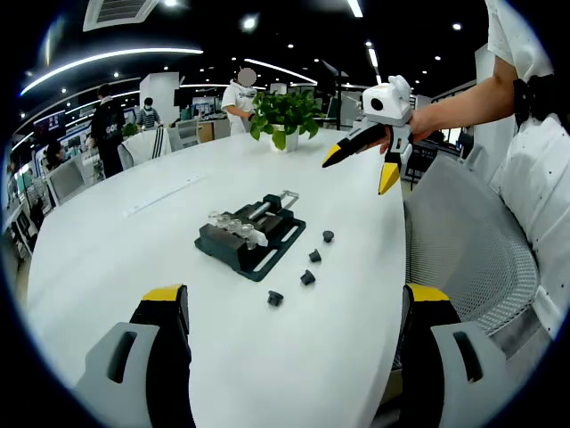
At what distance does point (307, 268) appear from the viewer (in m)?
0.25

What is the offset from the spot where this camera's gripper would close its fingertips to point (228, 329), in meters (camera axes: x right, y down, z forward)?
(-0.072, 0.075, 0.049)

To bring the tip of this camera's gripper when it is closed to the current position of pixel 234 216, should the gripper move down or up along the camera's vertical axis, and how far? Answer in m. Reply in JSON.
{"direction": "up", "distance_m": 0.044}

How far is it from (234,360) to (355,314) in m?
0.14

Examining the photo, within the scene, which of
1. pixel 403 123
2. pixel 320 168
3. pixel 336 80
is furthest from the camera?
pixel 336 80

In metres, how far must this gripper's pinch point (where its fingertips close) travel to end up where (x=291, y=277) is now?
0.13

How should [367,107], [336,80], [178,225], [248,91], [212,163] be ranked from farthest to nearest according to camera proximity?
[336,80] > [248,91] > [212,163] > [178,225] > [367,107]

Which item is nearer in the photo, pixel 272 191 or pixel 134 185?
pixel 272 191

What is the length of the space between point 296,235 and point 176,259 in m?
0.20

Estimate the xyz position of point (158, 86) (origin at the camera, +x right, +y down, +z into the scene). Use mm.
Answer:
(-3807, -3440, 3557)

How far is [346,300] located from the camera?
20.2 cm

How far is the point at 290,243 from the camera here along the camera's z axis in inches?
11.54

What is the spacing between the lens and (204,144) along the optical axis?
1.10 metres

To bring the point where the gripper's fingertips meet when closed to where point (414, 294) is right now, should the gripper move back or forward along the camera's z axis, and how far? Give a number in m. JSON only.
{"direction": "back", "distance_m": 0.040}

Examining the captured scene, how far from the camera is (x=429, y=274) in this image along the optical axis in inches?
8.18

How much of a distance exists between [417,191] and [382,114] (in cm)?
24.5

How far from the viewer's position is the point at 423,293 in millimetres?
74

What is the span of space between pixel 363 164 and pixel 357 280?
1.978 ft

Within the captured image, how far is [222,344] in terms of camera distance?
0.482 ft

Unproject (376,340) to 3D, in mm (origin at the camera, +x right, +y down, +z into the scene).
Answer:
(92, 145, 150)

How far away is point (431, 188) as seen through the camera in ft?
1.10

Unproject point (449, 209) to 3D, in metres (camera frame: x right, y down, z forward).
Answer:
(0.281, 0.004, 0.247)

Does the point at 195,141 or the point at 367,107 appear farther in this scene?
the point at 195,141

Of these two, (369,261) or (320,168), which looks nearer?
(369,261)

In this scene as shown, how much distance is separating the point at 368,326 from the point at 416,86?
7478 mm

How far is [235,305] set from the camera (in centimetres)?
19.4

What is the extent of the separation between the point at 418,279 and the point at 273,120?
2.574ft
